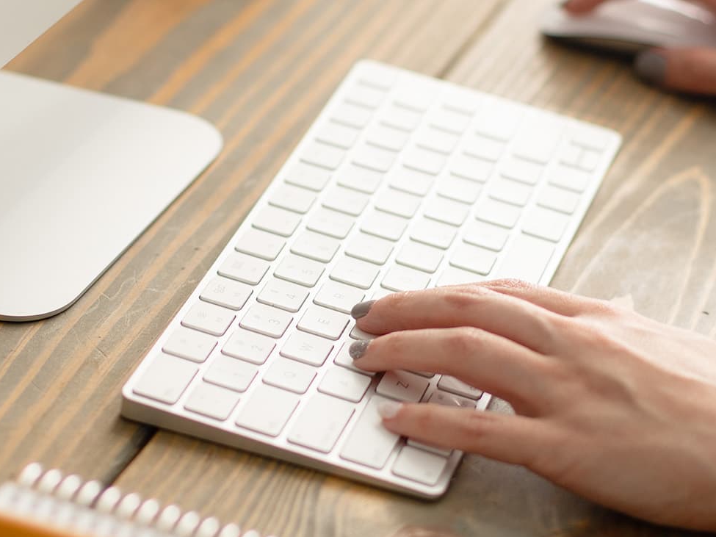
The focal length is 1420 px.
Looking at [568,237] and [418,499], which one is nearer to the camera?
[418,499]

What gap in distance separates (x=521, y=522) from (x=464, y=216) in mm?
212

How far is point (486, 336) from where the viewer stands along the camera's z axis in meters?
0.65

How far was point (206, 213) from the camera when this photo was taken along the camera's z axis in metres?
0.78

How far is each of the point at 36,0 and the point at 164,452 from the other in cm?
24

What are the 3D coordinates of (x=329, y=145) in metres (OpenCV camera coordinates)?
(-0.02, -0.07, 0.82)

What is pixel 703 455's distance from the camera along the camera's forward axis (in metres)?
0.62

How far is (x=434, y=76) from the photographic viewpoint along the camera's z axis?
914 mm

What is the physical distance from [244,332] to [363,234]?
10cm

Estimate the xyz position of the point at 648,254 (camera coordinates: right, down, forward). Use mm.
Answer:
(161, -8, 783)

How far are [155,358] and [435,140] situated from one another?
0.81 feet

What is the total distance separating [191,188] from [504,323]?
0.22m

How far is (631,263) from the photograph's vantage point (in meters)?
0.77

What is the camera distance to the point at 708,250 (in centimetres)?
79

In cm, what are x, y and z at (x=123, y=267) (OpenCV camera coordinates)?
(-12, 0, 74)

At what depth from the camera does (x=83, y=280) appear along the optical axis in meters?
0.72

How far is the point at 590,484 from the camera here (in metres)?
0.62

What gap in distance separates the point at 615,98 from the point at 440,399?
0.33 meters

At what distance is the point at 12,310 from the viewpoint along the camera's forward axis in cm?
70

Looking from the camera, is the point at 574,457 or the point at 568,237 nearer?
the point at 574,457

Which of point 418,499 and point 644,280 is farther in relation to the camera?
point 644,280
